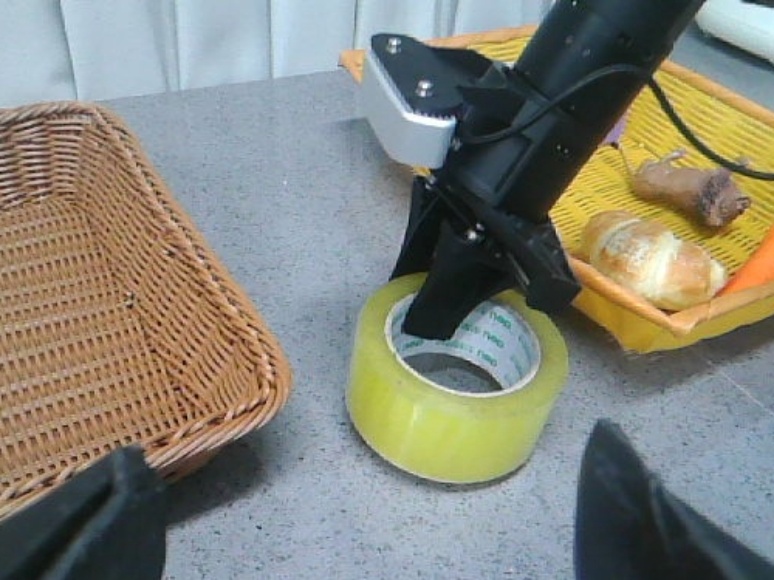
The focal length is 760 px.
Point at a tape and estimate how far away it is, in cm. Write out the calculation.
Location: (441, 433)
Edge pixels: (351, 364), (554, 400)
Size in the image = sqrt((554 - 351)**2 + (400 - 364)**2) = 206 px
Actual size ~ 10.3 cm
Distance = focal length * actual size / size in the image = 760 * 10.3 / 206 = 38.0 cm
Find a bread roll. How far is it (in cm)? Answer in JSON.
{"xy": [672, 271], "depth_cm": 47.2}
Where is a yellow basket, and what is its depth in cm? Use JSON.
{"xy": [731, 122], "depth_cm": 63.3}
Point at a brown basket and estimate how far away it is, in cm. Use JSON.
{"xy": [73, 325], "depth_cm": 44.5}
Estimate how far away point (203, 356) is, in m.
0.40
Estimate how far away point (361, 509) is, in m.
0.38
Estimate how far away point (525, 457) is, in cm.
39.4
